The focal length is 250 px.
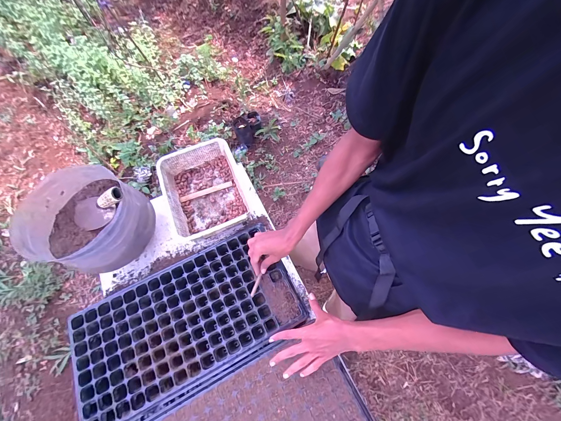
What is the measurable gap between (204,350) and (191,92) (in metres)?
1.773

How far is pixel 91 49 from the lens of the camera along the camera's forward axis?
1.761 metres

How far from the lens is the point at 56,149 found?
1793mm

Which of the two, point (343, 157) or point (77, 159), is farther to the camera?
point (77, 159)

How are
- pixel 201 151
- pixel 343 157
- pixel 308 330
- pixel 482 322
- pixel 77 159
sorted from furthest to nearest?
1. pixel 77 159
2. pixel 201 151
3. pixel 308 330
4. pixel 343 157
5. pixel 482 322

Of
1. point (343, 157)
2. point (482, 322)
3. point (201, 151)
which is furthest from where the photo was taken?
point (201, 151)

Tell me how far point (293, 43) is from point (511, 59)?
7.239 feet

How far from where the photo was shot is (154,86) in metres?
1.705

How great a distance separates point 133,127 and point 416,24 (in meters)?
1.845

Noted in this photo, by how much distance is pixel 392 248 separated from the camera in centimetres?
33.5

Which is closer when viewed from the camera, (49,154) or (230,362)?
(230,362)

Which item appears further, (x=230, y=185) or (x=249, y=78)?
(x=249, y=78)

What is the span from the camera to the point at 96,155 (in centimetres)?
159.8

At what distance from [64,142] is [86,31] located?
0.962m

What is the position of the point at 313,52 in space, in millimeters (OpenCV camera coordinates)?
(278, -1337, 2075)

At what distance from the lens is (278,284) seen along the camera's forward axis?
24.49 inches

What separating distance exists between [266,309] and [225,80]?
1884 millimetres

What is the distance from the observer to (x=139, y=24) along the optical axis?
6.585 feet

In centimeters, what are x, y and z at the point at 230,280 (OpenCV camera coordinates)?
(-12.8, 17.9, 63.0)

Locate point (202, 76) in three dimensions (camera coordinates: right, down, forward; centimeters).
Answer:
(-58.2, -99.9, 183.7)

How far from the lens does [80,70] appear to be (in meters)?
1.716

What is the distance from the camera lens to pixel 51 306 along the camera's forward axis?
1282 millimetres

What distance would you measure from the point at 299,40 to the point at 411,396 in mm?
2502
